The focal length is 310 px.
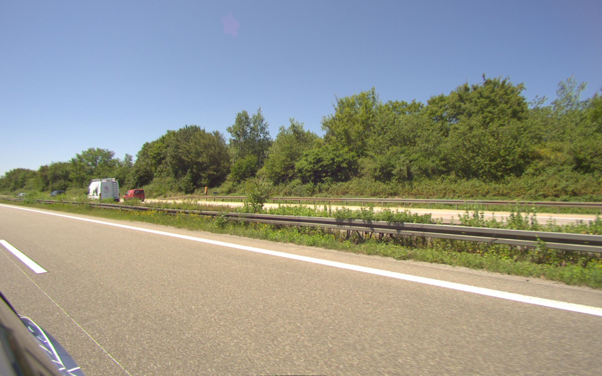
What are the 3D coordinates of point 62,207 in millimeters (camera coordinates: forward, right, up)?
(25965, -19369, -1661)

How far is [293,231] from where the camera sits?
9.79m

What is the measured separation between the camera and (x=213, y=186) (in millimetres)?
53838

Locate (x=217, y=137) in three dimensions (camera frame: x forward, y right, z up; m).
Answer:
(54.27, -13.75, 8.34)

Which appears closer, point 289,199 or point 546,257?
point 546,257

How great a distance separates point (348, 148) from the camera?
41.0 metres

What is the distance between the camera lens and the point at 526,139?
2494 centimetres

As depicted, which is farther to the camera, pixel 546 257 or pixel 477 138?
pixel 477 138

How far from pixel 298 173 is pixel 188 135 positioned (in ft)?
89.8

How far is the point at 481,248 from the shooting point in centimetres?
676

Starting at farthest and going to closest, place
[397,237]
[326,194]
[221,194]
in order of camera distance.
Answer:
[221,194] > [326,194] > [397,237]

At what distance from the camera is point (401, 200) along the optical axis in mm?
26339

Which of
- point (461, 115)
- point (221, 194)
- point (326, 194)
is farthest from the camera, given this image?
point (221, 194)

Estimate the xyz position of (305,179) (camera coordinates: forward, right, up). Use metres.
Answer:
(39.60, 1.22, 0.97)

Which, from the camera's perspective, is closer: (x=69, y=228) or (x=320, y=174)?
(x=69, y=228)

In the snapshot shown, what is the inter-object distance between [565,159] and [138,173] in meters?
74.4

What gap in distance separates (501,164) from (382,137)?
1236cm

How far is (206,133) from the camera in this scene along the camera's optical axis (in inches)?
2270

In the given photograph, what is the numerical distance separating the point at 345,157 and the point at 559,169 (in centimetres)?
1924

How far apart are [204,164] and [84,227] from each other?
144 ft

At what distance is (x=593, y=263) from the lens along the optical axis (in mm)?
5546

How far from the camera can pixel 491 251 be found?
6567 millimetres

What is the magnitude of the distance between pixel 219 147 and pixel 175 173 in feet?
36.9
